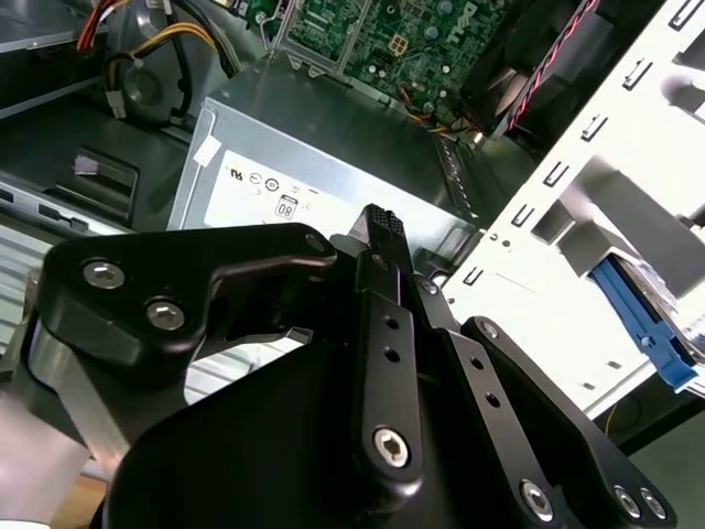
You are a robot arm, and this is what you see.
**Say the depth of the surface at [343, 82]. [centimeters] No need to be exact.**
31

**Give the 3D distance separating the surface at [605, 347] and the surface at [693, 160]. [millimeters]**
210

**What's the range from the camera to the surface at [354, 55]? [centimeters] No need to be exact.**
30

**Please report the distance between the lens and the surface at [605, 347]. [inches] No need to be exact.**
18

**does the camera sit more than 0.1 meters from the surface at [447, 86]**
yes

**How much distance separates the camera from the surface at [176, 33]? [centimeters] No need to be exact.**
26

